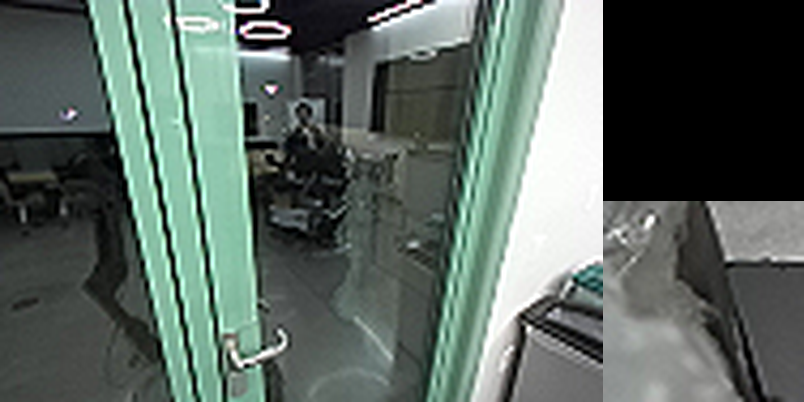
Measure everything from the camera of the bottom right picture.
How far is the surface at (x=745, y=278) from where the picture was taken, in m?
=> about 0.601 metres
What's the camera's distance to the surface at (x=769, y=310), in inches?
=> about 23.5 inches
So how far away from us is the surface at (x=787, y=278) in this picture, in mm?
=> about 634 millimetres
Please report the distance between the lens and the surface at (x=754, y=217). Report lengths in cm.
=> about 103.9 centimetres
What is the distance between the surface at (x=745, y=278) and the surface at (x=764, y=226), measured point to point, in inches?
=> about 18.6 inches
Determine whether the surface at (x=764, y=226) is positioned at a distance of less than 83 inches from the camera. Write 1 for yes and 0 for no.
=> 1
